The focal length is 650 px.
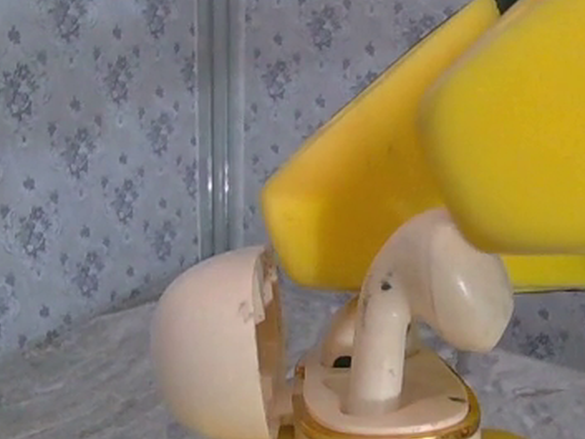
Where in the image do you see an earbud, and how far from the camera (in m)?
(430, 300), 0.066 m

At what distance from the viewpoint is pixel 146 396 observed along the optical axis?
54.8cm

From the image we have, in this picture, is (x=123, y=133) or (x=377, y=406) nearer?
(x=377, y=406)

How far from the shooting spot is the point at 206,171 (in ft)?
2.722

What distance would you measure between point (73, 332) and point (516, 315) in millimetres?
457

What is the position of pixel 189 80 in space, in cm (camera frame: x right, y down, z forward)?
(-11.8, -16.3, 78.2)

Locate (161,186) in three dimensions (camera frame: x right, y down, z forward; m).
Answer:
(-0.149, -0.038, 0.776)

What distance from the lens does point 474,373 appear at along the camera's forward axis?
59.2 cm

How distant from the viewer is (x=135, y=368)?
588 millimetres

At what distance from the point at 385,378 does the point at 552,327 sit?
668 millimetres

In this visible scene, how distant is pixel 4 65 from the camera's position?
1.884 feet

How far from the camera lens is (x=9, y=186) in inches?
23.62

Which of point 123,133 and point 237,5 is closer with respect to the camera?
point 123,133

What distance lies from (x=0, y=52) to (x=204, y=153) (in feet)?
0.958

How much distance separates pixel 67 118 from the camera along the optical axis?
64.0 centimetres

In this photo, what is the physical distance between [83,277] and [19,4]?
0.270 metres

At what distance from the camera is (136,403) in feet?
1.771

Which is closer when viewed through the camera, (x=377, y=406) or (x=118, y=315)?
(x=377, y=406)
